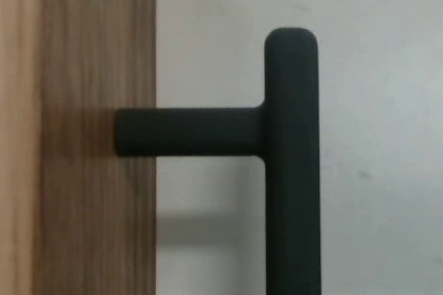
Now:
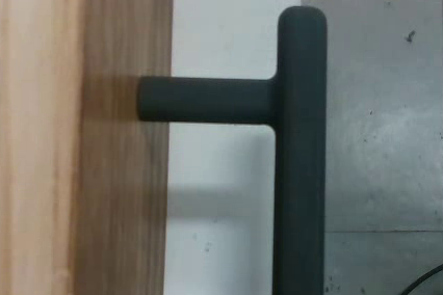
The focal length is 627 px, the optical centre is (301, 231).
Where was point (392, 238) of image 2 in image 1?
out of view
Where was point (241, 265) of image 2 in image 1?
out of view
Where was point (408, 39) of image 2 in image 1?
out of view
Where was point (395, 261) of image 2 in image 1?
out of view
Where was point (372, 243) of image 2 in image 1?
out of view
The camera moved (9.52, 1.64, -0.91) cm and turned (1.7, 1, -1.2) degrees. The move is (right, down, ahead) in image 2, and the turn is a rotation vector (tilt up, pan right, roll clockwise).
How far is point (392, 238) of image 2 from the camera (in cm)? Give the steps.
Same point in image 1: out of view, so can't triangulate
Estimated depth ~ 86.2 cm
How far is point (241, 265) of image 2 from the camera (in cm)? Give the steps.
Same point in image 1: out of view, so can't triangulate
Estimated depth ~ 26.2 cm
